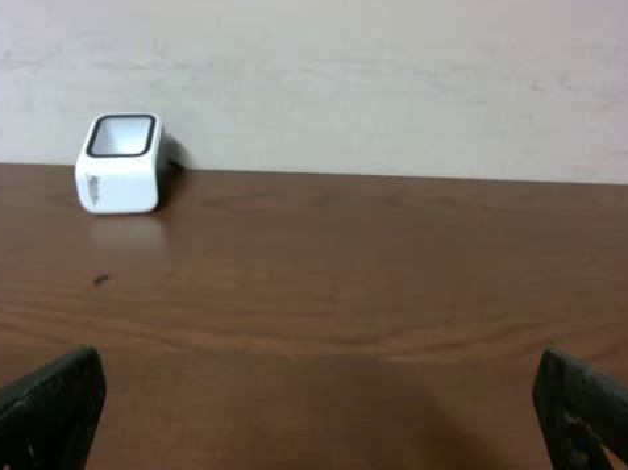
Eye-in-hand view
the white barcode scanner along-axis distance ahead of gripper (centimeters) ... 39
hand lateral shift for the white barcode scanner (centimeters; use signs: + is right) ... -21
